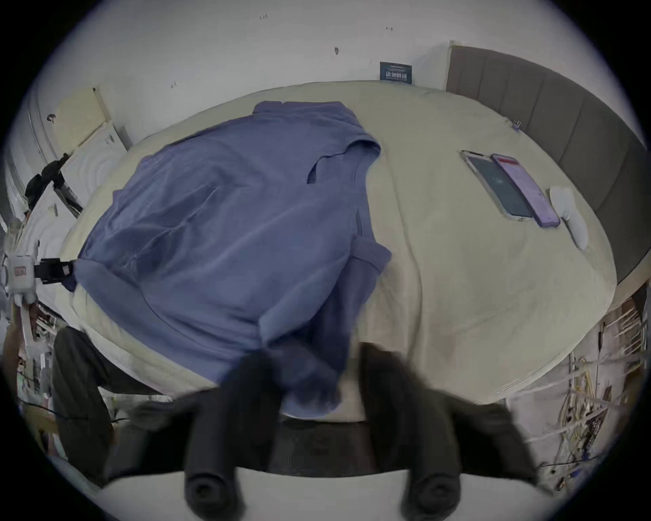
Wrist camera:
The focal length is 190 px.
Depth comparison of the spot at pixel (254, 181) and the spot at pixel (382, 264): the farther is the spot at pixel (254, 181).
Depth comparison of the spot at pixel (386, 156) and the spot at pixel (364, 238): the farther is the spot at pixel (386, 156).
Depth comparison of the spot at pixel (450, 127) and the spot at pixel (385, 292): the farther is the spot at pixel (450, 127).
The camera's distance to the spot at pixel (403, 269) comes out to fourteen centimetres.
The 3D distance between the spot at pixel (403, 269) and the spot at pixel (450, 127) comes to thirty-seven centimetres.
